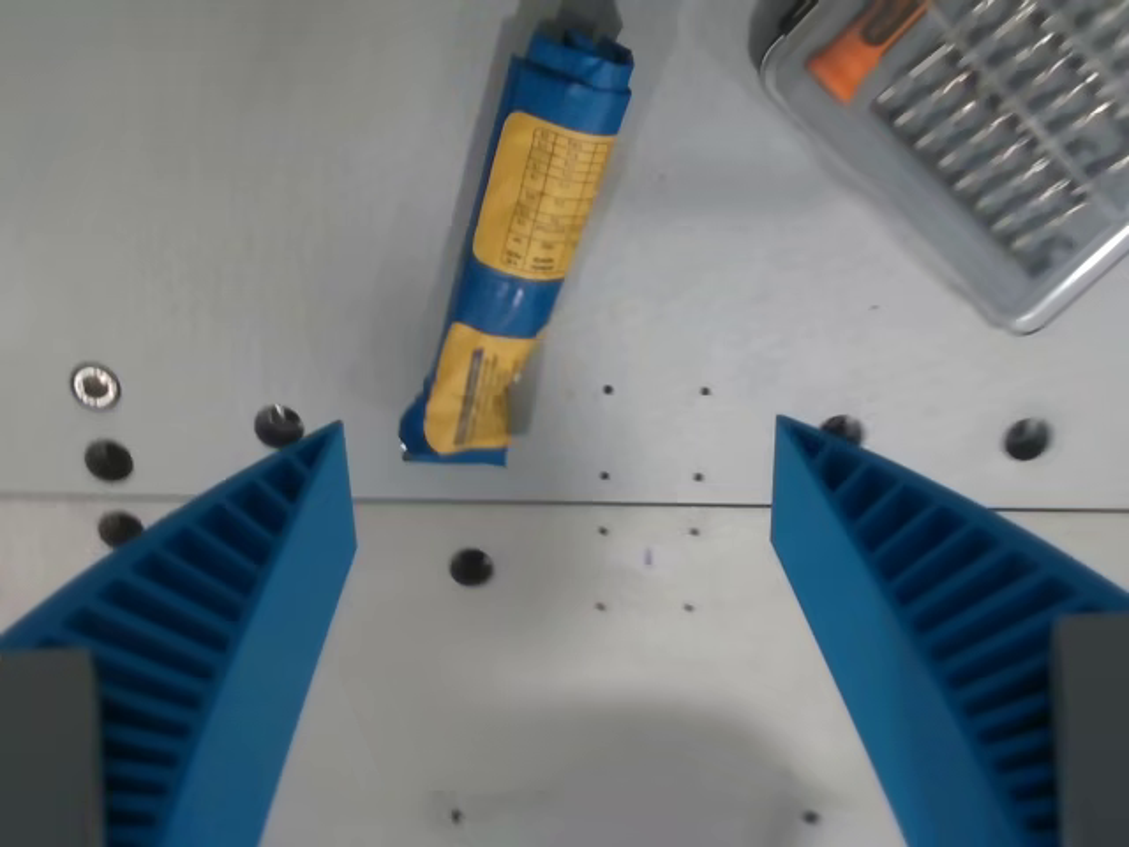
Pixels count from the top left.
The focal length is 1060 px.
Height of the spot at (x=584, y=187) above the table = 31 millimeters.
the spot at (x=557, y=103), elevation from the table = 34 millimeters.
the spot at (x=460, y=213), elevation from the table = 0 millimeters.
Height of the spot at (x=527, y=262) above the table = 34 millimeters.
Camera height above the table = 361 millimeters.
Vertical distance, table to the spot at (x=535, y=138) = 32 millimeters.
